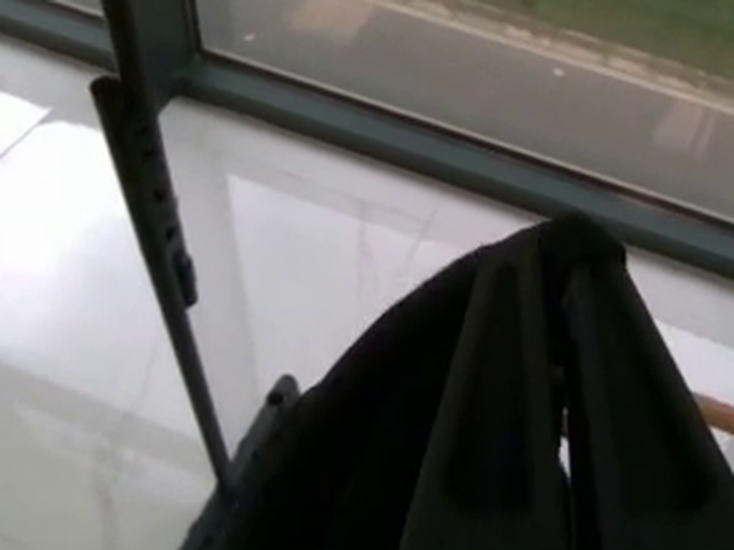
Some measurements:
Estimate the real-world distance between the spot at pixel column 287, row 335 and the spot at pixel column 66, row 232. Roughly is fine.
46 cm

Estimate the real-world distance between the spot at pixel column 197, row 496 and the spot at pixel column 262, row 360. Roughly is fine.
25 cm

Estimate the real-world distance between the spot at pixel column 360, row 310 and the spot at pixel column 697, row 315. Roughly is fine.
62 cm

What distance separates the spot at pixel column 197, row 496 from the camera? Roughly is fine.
127 cm

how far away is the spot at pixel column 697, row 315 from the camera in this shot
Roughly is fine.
147 cm

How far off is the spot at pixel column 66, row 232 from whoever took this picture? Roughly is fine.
156 cm

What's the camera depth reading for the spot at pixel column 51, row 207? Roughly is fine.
160 cm

